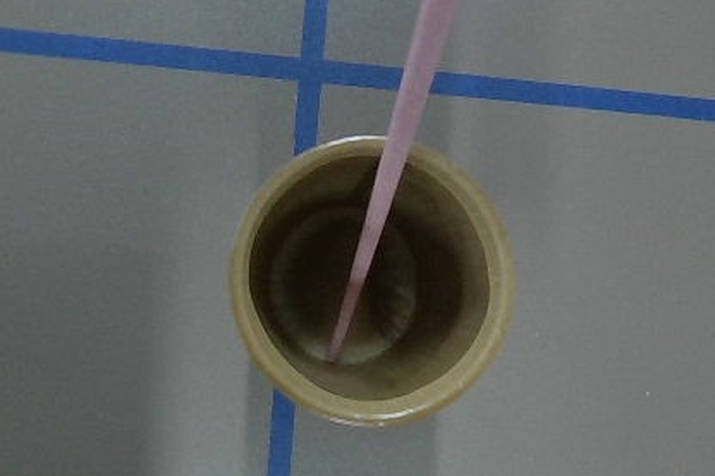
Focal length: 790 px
Please work out how wide the mustard-yellow cup is. I need it in cm. -> I'd say 8.0 centimeters.
How much distance separates the camera from the pink chopstick (cm)? -> I'd estimate 20.6 centimeters.
